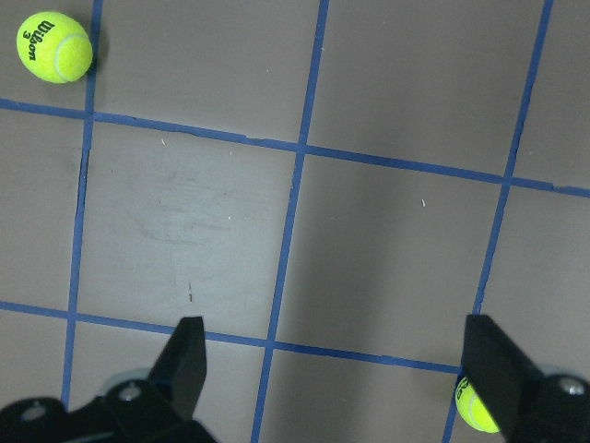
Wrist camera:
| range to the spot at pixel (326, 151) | 488mm |
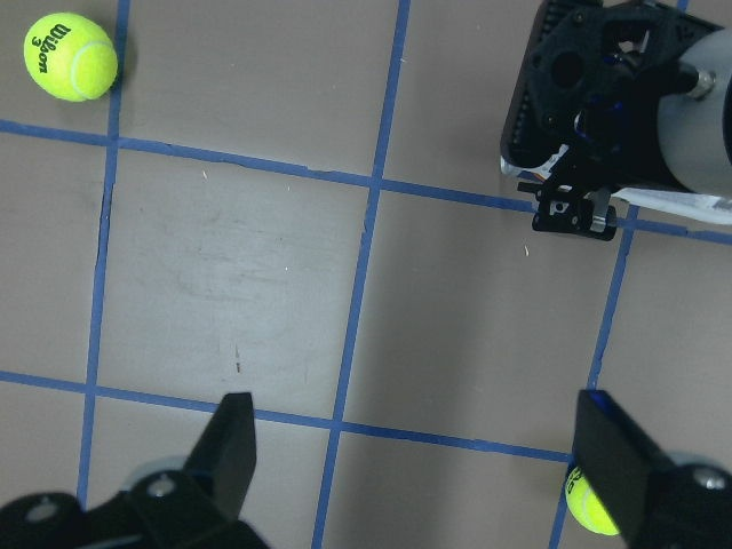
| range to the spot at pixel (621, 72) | 248mm |
